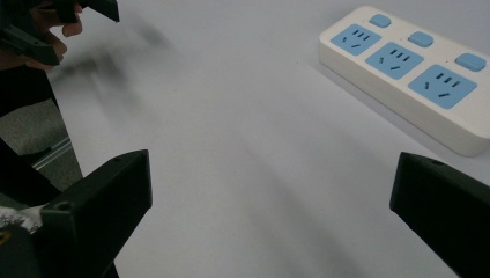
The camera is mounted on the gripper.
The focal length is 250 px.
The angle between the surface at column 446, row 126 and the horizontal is 87°.
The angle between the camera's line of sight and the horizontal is 56°.
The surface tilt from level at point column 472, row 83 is 3°.
